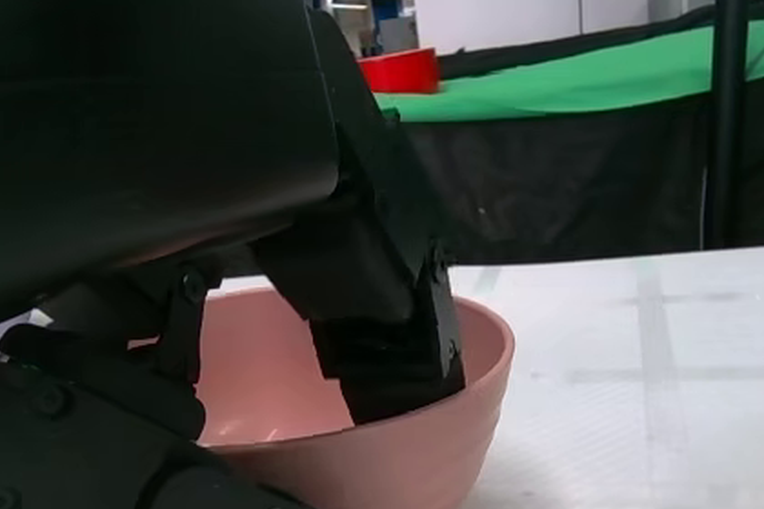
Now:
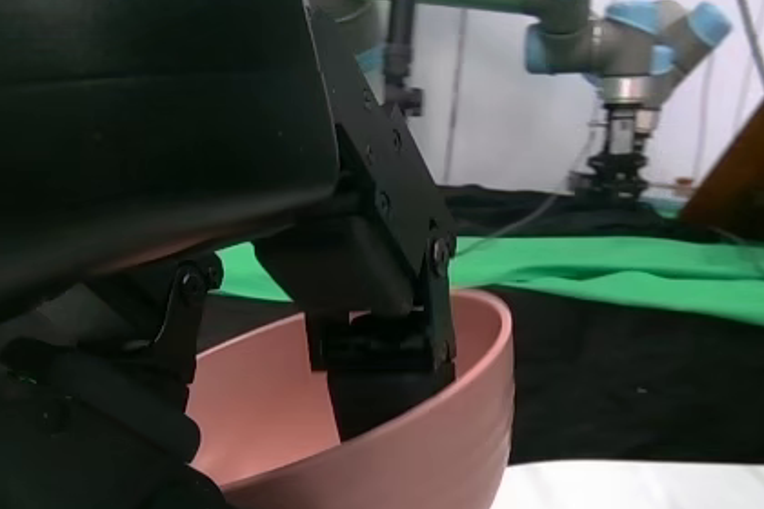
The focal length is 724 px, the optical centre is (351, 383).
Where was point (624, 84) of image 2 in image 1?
out of view
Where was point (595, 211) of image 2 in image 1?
out of view
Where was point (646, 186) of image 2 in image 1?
out of view
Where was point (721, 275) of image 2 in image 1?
out of view
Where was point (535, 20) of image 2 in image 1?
out of view
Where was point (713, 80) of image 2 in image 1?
out of view
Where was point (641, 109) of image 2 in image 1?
out of view
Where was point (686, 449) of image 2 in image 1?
out of view
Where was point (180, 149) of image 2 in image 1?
on the gripper
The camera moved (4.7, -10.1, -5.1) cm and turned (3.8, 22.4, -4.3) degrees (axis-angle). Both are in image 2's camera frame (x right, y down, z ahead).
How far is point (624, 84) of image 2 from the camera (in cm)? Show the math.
Same point in image 1: out of view, so can't triangulate
Depth ≈ 107.5 cm
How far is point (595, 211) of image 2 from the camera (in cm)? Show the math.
Same point in image 1: out of view, so can't triangulate
Depth ≈ 113.8 cm
